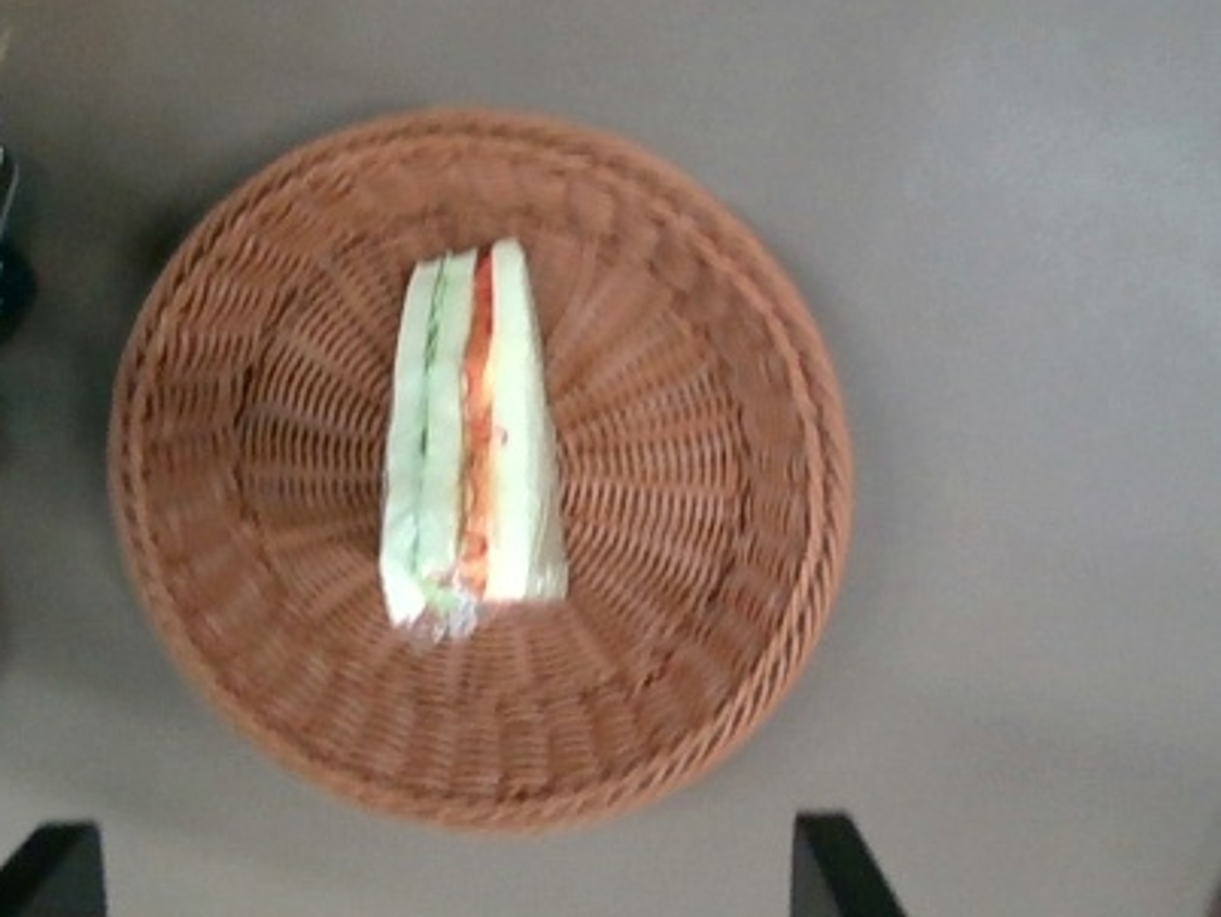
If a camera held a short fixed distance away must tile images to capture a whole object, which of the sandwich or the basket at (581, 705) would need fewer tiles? the sandwich
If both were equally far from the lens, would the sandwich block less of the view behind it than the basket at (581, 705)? yes
